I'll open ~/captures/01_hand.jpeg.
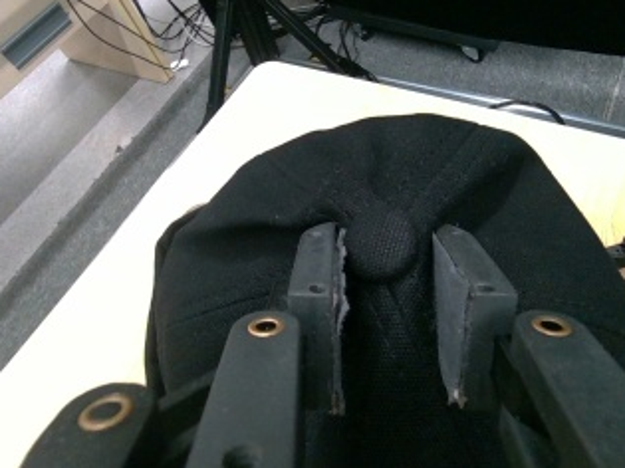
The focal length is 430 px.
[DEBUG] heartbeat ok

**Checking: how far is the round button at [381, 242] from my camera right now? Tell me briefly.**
Somewhere near 104 millimeters.

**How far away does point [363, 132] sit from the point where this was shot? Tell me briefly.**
Approximately 147 millimeters.

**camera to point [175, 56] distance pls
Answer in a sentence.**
I'd estimate 1660 millimeters.

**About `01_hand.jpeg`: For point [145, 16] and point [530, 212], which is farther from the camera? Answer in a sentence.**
That's point [145, 16].

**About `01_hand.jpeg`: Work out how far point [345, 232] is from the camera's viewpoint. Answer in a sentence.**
It's 113 millimeters away.

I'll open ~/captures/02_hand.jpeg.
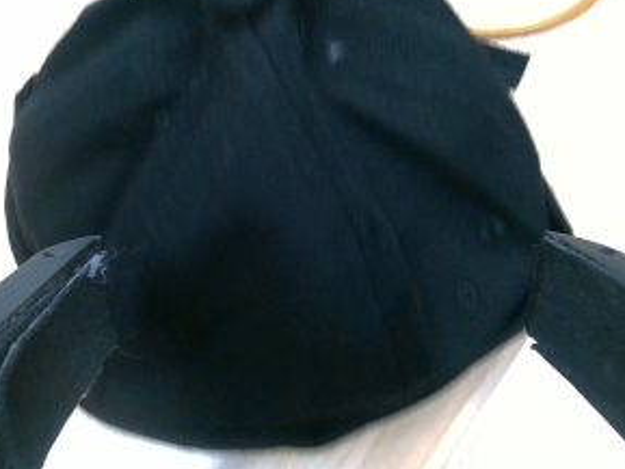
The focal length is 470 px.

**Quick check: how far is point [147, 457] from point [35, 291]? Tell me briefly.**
121 millimeters or so.

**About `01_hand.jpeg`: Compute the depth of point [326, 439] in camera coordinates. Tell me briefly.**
Roughly 92 millimeters.

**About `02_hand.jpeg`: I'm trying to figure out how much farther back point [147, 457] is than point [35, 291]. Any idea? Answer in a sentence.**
Point [147, 457] is farther by 96 millimeters.

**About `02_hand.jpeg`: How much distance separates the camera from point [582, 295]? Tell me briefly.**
87 millimeters, roughly.

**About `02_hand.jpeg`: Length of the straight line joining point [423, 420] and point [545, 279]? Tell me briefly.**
Roughly 97 millimeters in a straight line.

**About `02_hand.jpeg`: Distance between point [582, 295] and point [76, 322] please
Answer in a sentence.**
They're about 89 millimeters apart.

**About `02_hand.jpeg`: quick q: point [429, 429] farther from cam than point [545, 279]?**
yes

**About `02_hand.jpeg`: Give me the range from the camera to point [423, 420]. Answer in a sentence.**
I'd say 173 millimeters.

